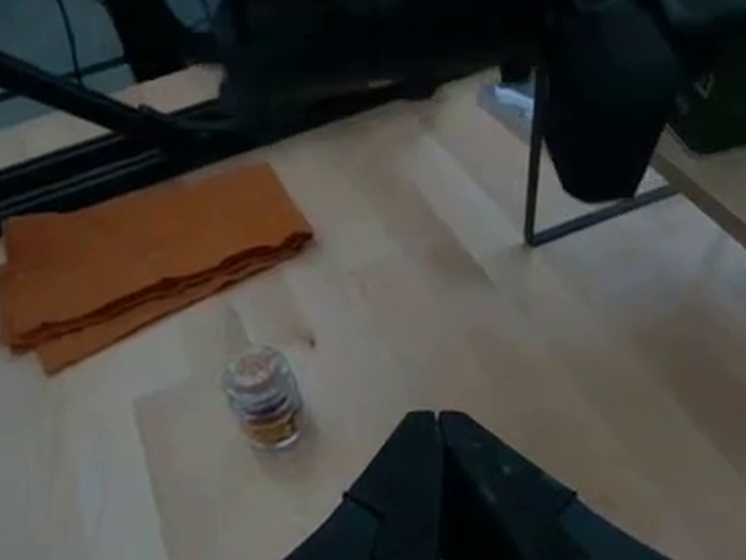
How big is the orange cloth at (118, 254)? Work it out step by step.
Actual size ≈ 23.7 cm
Edges: (1, 312), (277, 176)
Apparent size = √((277 - 1)² + (312 - 176)²) = 308 px
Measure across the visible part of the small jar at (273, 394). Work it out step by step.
Actual size ≈ 3.8 cm
Edges: (234, 414), (295, 384)
Apparent size = √((295 - 234)² + (414 - 384)²) = 68 px
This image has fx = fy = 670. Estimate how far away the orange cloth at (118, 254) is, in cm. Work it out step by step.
Distance = focal length · actual size / apparent size = 670 · 23.7 / 308 = 51.6 cm
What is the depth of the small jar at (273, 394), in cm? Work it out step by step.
Distance = focal length · actual size / apparent size = 670 · 3.8 / 68 = 37.4 cm
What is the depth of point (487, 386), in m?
0.42
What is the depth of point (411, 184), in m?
0.56
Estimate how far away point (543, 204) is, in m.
0.52
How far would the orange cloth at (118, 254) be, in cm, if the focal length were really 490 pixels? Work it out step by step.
Distance = focal length · actual size / apparent size = 490 · 23.7 / 308 = 37.7 cm
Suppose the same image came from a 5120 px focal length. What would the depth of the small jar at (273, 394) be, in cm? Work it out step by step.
Distance = focal length · actual size / apparent size = 5120 · 3.8 / 68 = 286.1 cm
